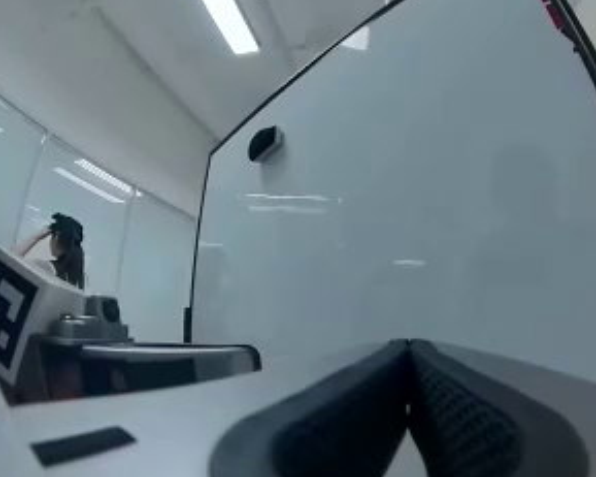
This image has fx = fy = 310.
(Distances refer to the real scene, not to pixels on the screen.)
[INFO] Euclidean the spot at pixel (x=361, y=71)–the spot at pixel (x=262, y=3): 2.3m.
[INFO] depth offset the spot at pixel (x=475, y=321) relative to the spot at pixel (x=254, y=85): -2.9m.
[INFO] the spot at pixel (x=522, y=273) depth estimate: 0.3m.
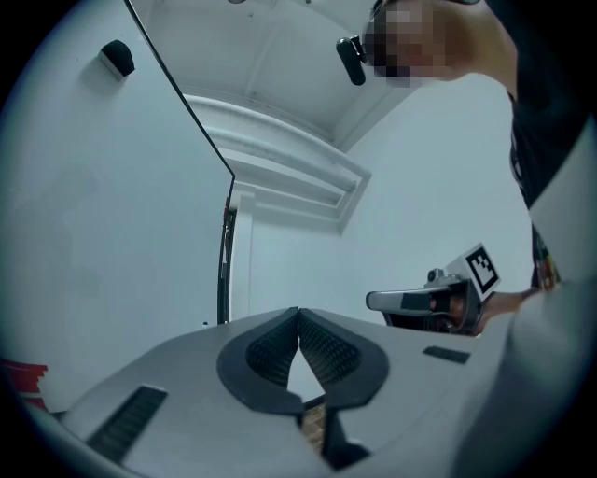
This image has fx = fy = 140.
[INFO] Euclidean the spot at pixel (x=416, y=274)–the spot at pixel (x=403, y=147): 1.0m.
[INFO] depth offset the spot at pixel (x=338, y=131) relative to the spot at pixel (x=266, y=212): 0.6m.
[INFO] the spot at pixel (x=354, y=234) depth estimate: 1.3m.
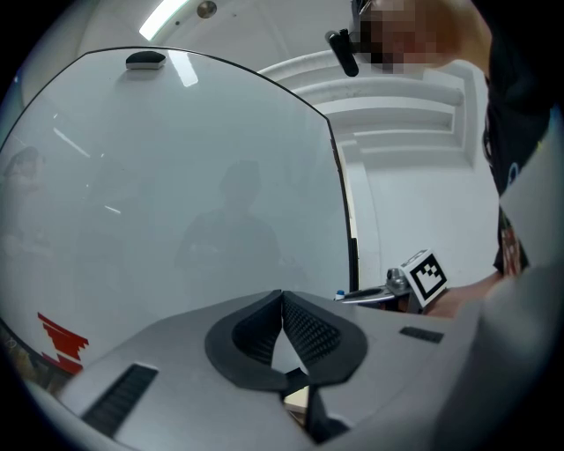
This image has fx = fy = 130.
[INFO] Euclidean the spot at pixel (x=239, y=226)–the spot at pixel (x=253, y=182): 0.1m.
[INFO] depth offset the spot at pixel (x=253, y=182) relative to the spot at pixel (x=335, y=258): -0.1m.
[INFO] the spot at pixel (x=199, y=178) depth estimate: 0.2m.
